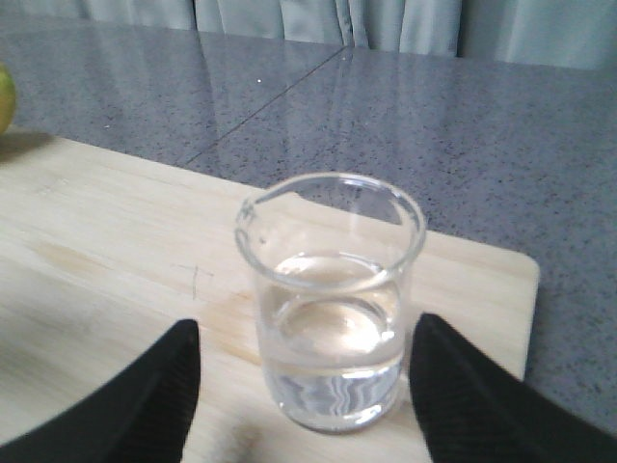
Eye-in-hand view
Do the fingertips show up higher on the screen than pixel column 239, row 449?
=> Yes.
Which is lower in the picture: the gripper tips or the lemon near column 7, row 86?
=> The gripper tips are lower in the picture.
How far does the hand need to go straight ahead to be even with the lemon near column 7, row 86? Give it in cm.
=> Approx. 18.5 cm.
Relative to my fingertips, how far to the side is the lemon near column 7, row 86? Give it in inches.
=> For the lemon near column 7, row 86: 6.8 in left.
